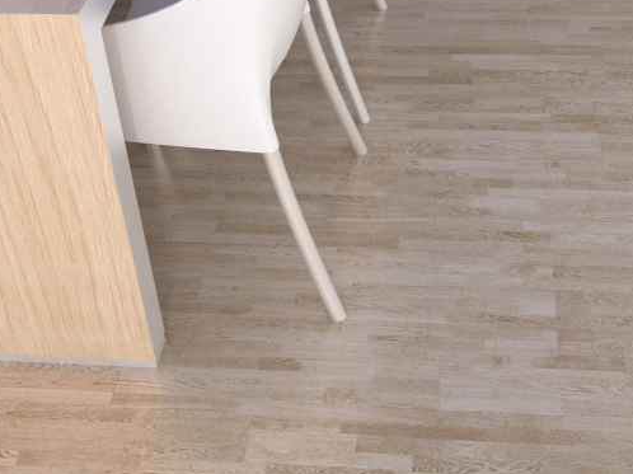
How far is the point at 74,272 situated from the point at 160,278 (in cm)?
32

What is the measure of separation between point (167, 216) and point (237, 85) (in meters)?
0.60

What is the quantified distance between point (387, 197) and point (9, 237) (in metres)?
0.80

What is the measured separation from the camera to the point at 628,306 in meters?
2.03

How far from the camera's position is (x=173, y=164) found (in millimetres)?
2412

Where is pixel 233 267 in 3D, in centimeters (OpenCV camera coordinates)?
(-16, 6, 217)

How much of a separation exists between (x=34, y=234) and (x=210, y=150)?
699 millimetres

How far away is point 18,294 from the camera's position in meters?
1.90

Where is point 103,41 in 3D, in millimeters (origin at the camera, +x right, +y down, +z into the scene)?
(-329, -302, 1726)

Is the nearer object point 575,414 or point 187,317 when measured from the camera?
point 575,414

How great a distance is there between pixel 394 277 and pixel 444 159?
0.37 m

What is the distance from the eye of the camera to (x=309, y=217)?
2.26 m

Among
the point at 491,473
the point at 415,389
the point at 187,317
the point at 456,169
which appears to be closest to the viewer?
the point at 491,473

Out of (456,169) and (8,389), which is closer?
(8,389)

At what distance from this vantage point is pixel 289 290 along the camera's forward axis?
2.11 metres

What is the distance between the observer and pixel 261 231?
88.1 inches

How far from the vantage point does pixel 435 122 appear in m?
2.46

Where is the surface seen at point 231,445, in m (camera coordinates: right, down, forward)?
(-0.14, 0.34, 1.86)

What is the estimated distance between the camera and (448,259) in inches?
84.5

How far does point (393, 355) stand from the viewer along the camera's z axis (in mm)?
1980

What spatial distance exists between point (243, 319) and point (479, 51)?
3.24 feet

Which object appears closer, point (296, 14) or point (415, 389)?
point (296, 14)

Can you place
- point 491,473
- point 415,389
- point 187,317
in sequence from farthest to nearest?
1. point 187,317
2. point 415,389
3. point 491,473
